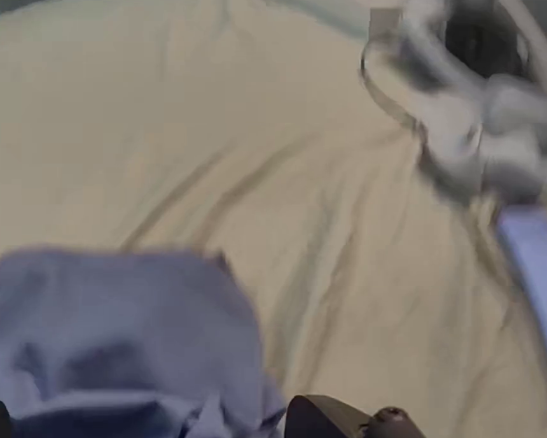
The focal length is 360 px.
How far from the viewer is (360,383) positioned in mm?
186

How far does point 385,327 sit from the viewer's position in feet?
0.695

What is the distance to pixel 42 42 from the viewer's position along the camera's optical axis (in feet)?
1.634

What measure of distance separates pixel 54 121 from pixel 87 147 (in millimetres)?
73

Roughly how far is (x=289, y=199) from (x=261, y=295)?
8.3 cm

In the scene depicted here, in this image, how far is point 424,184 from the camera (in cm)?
30.5

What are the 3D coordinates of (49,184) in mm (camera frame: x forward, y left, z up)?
(254, 178, 31)

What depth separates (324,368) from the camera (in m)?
0.190

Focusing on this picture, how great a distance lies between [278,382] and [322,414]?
0.270 ft

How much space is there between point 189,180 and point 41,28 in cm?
60.1

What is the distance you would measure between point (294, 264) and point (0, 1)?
5.605 m

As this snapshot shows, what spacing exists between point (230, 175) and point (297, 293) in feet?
0.360

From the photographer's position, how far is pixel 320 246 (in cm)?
24.5

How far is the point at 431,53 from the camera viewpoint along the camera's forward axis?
0.411 metres

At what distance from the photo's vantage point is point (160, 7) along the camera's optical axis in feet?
1.989

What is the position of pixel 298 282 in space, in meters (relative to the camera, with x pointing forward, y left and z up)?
(0.224, -0.016, -0.038)

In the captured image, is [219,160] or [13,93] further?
[13,93]

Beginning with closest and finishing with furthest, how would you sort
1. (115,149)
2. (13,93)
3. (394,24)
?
(115,149) < (13,93) < (394,24)

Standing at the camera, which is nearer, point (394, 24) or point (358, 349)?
point (358, 349)

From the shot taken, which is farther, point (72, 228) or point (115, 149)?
point (115, 149)

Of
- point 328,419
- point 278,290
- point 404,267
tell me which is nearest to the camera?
point 328,419

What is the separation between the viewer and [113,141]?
0.980 feet

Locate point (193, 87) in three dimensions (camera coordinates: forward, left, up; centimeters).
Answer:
(37.4, 8.0, 14.4)
